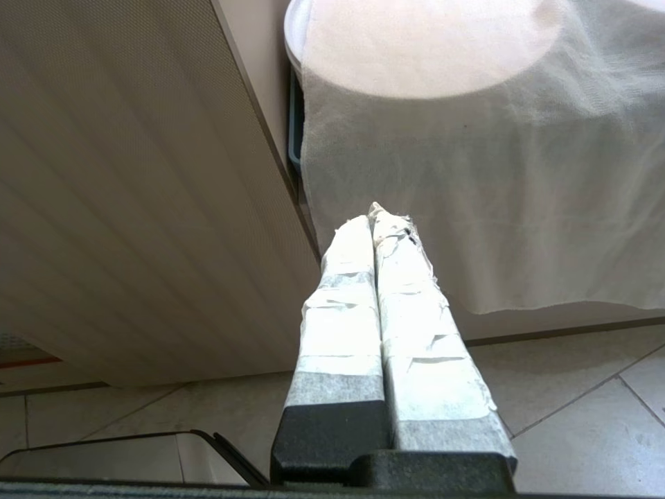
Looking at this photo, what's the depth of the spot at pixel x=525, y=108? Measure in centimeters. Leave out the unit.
32.3

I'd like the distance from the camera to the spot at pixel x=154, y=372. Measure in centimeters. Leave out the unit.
67.1

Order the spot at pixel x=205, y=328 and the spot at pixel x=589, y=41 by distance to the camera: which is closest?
spot at pixel x=589, y=41

